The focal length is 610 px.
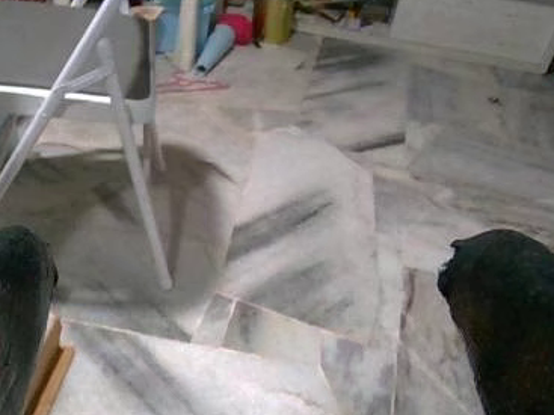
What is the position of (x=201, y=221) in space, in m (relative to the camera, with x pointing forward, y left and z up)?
(1.325, 0.168, -0.031)

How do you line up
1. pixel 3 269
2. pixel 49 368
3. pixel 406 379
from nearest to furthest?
1. pixel 3 269
2. pixel 49 368
3. pixel 406 379

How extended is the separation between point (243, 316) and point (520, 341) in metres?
1.064

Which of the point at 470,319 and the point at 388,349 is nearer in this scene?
the point at 470,319

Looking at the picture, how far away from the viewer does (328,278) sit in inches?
49.14

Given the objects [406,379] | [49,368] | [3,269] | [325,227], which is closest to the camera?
[3,269]

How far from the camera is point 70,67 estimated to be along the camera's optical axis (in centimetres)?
83.8

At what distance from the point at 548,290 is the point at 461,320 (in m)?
0.023

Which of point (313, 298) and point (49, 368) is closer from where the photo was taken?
point (49, 368)

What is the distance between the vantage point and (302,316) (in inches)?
45.42

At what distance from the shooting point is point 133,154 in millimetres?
949

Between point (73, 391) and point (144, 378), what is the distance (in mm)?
117

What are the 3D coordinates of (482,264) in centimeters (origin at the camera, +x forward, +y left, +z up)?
(9.4, -3.0, -0.9)

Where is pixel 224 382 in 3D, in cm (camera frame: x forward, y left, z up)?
(100.3, 8.9, -29.4)

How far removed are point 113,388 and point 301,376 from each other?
12.52 inches

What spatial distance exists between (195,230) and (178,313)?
0.789 feet

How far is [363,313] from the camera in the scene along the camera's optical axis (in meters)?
1.190

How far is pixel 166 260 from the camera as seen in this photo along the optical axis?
3.968ft

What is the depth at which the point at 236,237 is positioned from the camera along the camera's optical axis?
130.0 cm

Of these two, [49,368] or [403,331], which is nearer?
[49,368]

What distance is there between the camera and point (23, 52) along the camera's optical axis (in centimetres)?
96.8

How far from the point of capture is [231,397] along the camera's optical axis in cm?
98.5

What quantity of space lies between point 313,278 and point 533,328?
45.99 inches
